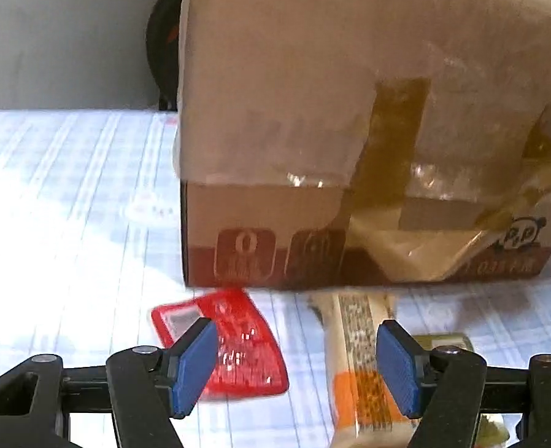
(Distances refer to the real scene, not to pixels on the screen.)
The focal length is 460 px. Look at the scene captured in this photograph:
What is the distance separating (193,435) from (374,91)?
0.652 ft

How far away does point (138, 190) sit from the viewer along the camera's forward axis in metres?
0.379

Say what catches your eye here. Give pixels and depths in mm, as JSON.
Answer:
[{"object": "long beige-and-orange pack", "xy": [360, 376], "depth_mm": 227}, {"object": "red pack", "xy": [237, 345], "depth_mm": 260}, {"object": "taped cardboard box", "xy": [403, 112], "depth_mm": 232}]

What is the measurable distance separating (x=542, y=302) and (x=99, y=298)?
1.095 feet

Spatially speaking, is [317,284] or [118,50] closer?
[317,284]

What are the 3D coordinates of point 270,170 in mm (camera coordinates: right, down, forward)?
(-3, -29, 246)

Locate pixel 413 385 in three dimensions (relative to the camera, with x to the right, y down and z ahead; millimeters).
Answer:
(31, 37, 98)

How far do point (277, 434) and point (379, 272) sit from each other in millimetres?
135

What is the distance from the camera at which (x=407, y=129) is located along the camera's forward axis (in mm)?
239

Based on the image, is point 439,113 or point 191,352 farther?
point 439,113

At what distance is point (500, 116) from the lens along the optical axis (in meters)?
0.240

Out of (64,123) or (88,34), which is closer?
(64,123)

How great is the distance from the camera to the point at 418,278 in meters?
0.239

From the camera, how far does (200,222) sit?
26.3cm

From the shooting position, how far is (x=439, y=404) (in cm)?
7.6

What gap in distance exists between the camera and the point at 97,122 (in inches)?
18.52

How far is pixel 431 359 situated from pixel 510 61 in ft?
0.626

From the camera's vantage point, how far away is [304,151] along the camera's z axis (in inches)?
9.51
